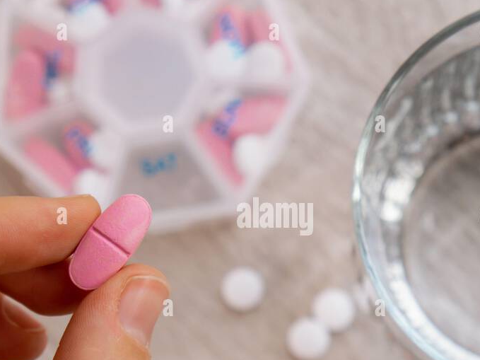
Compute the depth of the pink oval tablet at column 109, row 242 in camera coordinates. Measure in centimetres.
15.5 centimetres
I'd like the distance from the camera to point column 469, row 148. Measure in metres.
0.199 metres
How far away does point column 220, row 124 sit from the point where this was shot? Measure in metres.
0.208 metres
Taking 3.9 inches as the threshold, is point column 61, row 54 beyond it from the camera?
yes
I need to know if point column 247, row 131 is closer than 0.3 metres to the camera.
yes
